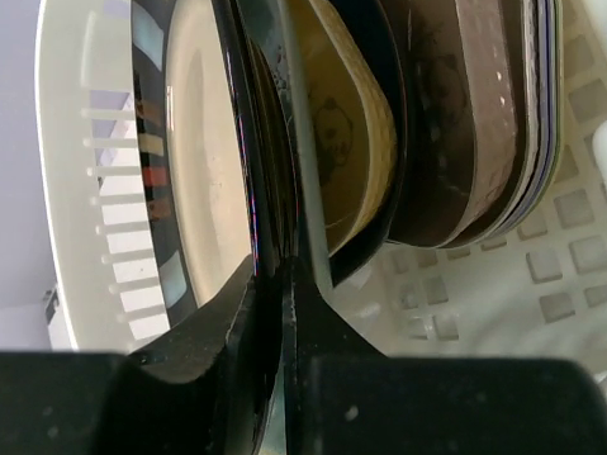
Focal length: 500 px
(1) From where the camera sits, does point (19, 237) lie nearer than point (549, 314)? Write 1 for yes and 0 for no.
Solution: 0
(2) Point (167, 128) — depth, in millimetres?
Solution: About 263 millimeters.
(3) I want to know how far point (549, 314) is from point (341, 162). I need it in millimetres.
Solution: About 135 millimeters apart.
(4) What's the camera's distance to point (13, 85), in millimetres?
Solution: It's 565 millimeters away.
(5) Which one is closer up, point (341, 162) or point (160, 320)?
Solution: That's point (341, 162).
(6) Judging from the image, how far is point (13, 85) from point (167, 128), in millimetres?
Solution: My estimate is 418 millimeters.
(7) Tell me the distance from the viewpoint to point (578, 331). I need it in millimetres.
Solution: Close to 232 millimeters.
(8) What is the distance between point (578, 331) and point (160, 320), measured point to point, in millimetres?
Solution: Roughly 249 millimeters in a straight line.
